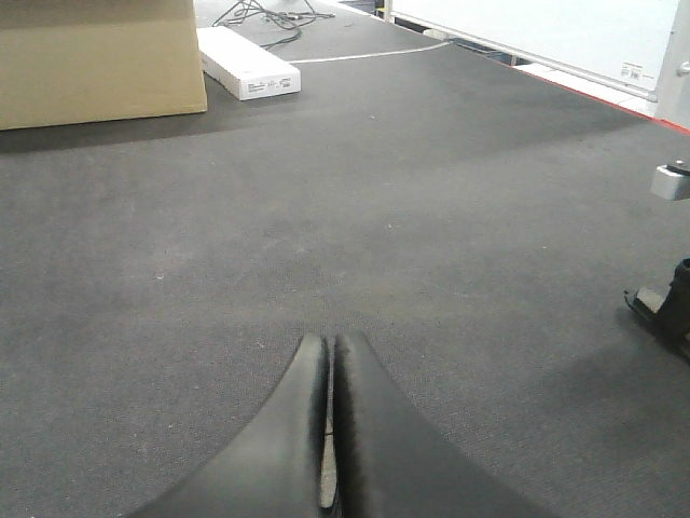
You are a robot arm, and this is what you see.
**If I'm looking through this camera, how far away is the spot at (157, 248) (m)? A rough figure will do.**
About 0.63 m

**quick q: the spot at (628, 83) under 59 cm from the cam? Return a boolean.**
False

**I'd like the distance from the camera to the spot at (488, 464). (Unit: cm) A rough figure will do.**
About 38 cm

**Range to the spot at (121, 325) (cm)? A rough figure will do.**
About 51 cm

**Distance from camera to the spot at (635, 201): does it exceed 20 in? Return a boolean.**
True

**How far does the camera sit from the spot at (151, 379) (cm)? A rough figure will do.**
About 45 cm

